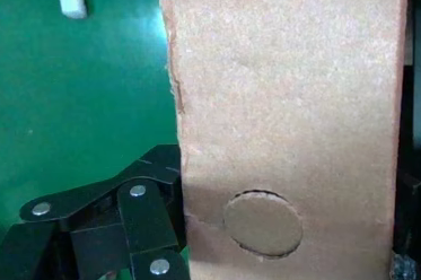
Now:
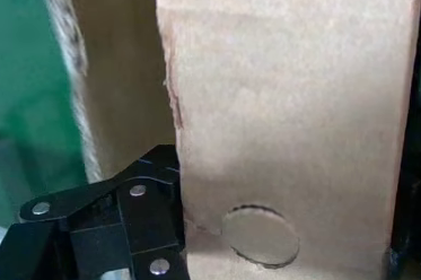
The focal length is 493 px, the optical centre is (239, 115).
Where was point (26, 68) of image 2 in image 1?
[10, 149]
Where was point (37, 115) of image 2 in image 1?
[19, 197]
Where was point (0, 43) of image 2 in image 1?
out of view
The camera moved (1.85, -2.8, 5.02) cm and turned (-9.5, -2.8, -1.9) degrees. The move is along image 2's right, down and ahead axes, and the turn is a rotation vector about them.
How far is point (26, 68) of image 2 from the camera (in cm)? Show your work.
In image 1: (10, 149)
Lens distortion: small
Without the rotation = (10, 149) rotated by (9.5, 2.8, 1.9) degrees = (38, 60)
Shift in x = 38 - 26 = 12 px
Pixels from centre = 38 - 239 = -201 px
Depth = (focal length · move right - pixels from centre · move ahead) / shift = (493 · 1.85 - (-201) · 5.02) / 12 = (912.05 - (-1009.02)) / 12 = 1921.07 / 12 = 160.1 cm
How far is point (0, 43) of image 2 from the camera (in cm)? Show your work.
In image 1: out of view, so can't triangulate
Estimated depth ≈ 158.4 cm
